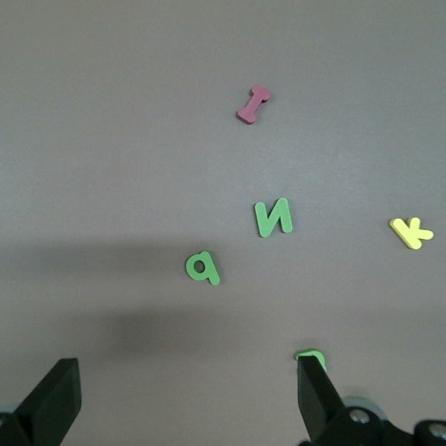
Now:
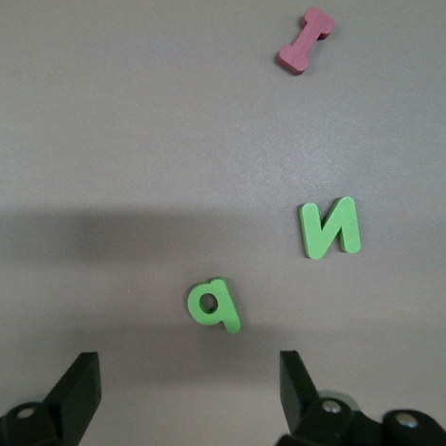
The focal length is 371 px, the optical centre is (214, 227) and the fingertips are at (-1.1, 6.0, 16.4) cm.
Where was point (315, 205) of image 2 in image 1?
[263, 204]
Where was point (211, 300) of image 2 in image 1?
[201, 265]
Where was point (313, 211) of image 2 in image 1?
[262, 207]
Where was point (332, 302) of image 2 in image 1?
[278, 264]
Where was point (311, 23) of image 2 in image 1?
[256, 93]
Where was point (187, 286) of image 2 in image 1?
[185, 257]
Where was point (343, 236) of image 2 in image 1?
[281, 222]
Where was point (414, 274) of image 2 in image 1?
[329, 244]
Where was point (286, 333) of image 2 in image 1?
[250, 284]
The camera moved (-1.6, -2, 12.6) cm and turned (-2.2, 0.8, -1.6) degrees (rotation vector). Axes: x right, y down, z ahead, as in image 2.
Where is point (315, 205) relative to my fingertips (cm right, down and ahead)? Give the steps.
Same point in image 1: (263, 204)
Lens distortion: small
With the camera's turn undone = (263, 204) rotated by (2.2, -0.8, 1.6) degrees = (259, 191)
Disparity in x = 259 - 315 = -56 px
Pixels from centre = 259 - 214 = 45 px
Depth = (focal length * move right - pixels from centre * move ahead) / disparity = (371 * (-1.6) - 45 * 12.6) / (-56) = (-593.6 - 567) / (-56) = -1160.6 / (-56) = 20.7 cm
Right of the camera = (x - centre x) * depth / focal length = (315 - 214) * 20.7 / 371 = 5.6 cm
Down from the camera = (y - centre y) * depth / focal length = (205 - 227) * 20.7 / 371 = -1.2 cm
Offset = (right, down, depth) - fingertips = (5.6, -1.2, 20.7) - (-1.1, 6.0, 16.4) = (6.7, -7.2, 4.3) cm
Between the fingers? no
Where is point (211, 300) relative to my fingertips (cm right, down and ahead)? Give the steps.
Same point in image 1: (201, 265)
Lens distortion: small
With the camera's turn undone = (201, 265) rotated by (2.2, -0.8, 1.6) degrees = (195, 250)
Disparity in y = 250 - 300 = -50 px
Pixels from centre = 250 - 227 = 23 px
Depth = (focal length * move down - pixels from centre * move ahead) / disparity = (371 * (-2) - 23 * 12.6) / (-50) = (-742 - 289.8) / (-50) = -1031.8 / (-50) = 20.6 cm
Right of the camera = (x - centre x) * depth / focal length = (211 - 214) * 20.6 / 371 = -0.2 cm
Down from the camera = (y - centre y) * depth / focal length = (300 - 227) * 20.6 / 371 = 4.1 cm
Offset = (right, down, depth) - fingertips = (-0.2, 4.1, 20.6) - (-1.1, 6.0, 16.4) = (0.9, -1.9, 4.2) cm
Between the fingers? no
